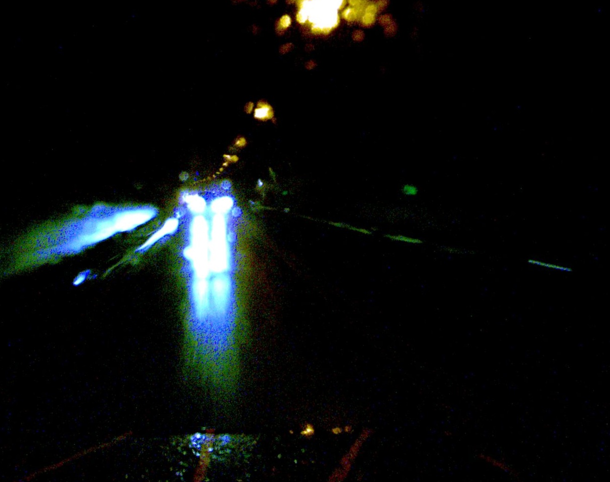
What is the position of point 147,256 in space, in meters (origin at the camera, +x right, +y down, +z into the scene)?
(-4.24, 0.44, 11.98)

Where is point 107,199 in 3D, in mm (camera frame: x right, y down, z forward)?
(-6514, -1342, 14271)

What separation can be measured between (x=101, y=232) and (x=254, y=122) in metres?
12.1

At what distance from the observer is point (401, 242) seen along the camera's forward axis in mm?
13739

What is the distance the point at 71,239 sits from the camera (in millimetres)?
10278

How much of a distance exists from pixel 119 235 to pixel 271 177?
121ft

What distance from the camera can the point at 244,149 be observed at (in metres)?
39.8

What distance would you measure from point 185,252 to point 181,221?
1378 cm

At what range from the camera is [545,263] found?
10785 mm

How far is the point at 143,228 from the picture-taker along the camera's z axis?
754 inches

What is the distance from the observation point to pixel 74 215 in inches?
423

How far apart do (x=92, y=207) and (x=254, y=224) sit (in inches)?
378

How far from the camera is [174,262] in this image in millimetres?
10952

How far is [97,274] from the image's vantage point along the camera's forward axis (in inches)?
338

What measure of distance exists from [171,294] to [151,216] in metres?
17.7

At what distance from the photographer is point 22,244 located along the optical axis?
7503 millimetres

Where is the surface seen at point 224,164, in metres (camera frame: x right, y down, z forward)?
(-11.05, -10.33, 61.37)
